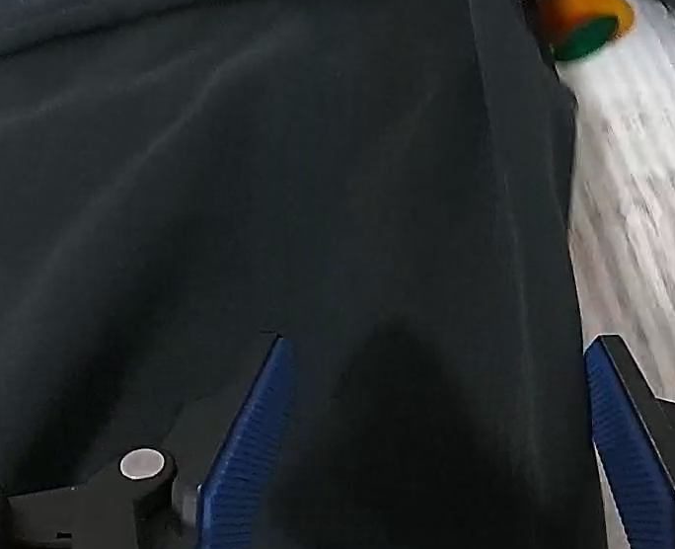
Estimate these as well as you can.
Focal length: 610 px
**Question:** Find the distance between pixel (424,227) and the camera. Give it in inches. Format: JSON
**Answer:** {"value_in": 6.7}

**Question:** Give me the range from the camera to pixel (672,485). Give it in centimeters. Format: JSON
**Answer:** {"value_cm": 7.1}

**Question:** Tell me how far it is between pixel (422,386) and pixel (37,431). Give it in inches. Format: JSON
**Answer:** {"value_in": 4.2}

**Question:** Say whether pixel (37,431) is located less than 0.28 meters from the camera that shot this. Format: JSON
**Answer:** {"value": true}

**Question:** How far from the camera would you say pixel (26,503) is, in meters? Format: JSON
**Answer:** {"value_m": 0.080}

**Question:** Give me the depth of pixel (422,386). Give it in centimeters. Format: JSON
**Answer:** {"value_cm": 14.9}

